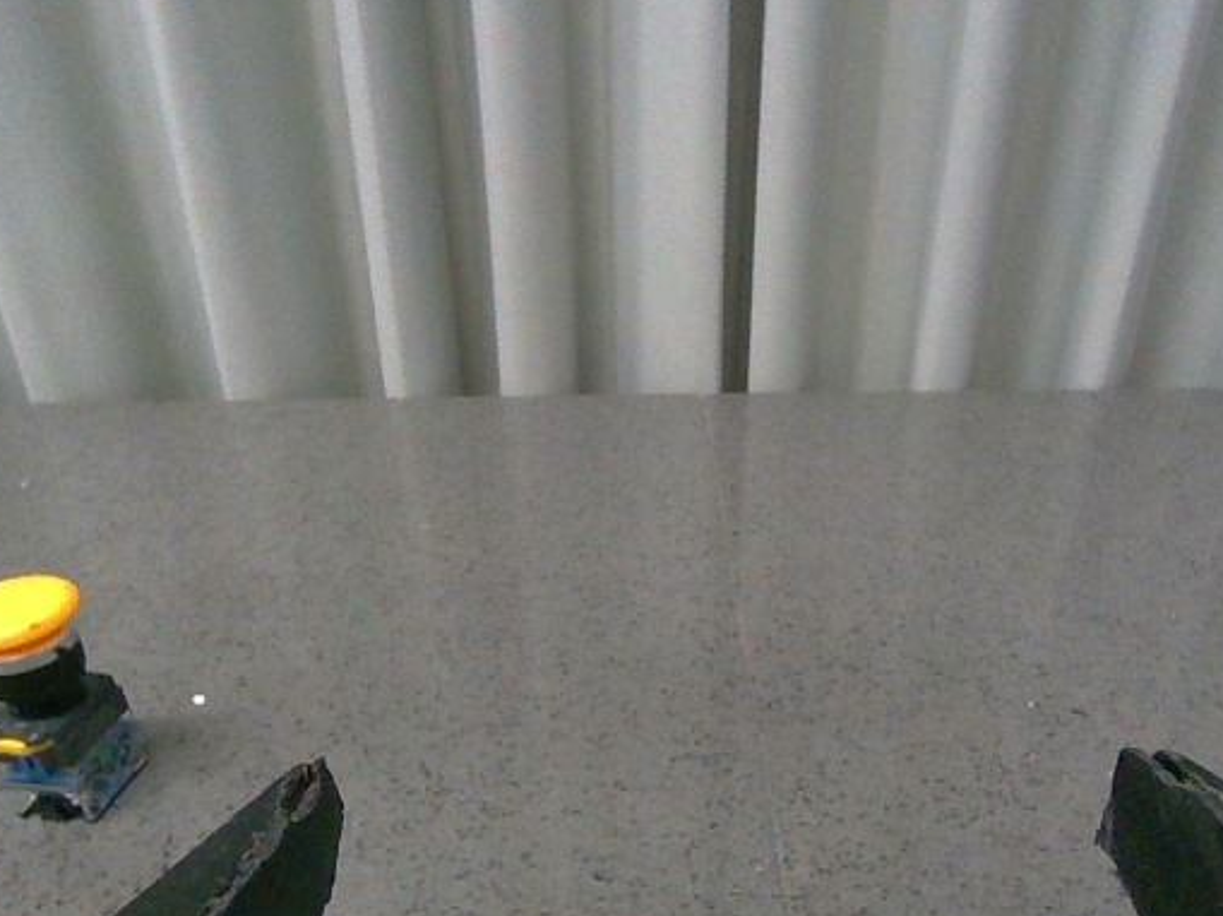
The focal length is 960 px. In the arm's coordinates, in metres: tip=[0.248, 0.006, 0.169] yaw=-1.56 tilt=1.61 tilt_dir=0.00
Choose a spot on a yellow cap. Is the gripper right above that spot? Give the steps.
Yellow cap: pixel (10, 619)
Where the gripper would land: below the picture
Error right in the picture ≈ -0.194 m
Error up in the picture ≈ 0.169 m
Picture right, in the arm's axes = (cos(yaw), sin(yaw)) = (cos(-1.56), sin(-1.56)) = (0.011, -1.000)
Picture up, in the arm's axes = (-sin(yaw), cos(yaw)) = (1.000, 0.011)
Move = error right × picture right + error up × picture up = -0.194 × (0.011, -1.000) + 0.169 × (1.000, 0.011) = (0.167, 0.196) m
Goal = tip + move = (0.248, 0.006) + (0.167, 0.196) = (0.415, 0.202) m
Distance to move = √(0.167² + 0.196²) = 0.257 m
Lined up (within 0.02 m)? 0.257 ≥ 0.02, so no
